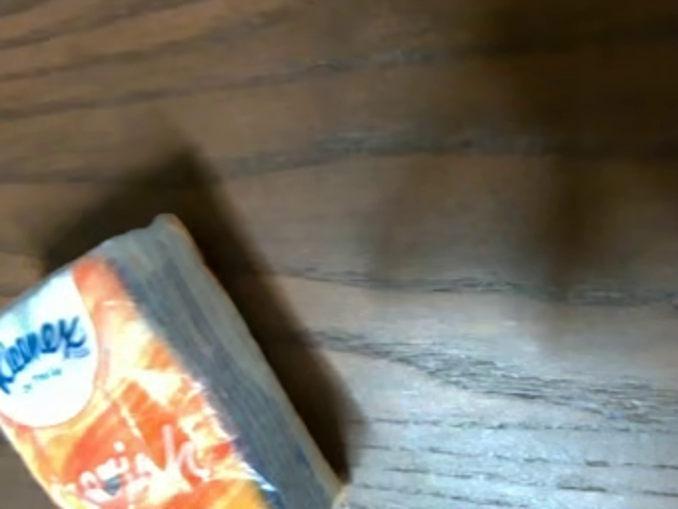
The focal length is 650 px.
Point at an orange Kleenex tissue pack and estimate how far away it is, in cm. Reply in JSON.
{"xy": [116, 374], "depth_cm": 12.1}
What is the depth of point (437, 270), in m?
0.119
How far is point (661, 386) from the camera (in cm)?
11.2
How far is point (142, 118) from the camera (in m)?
0.129
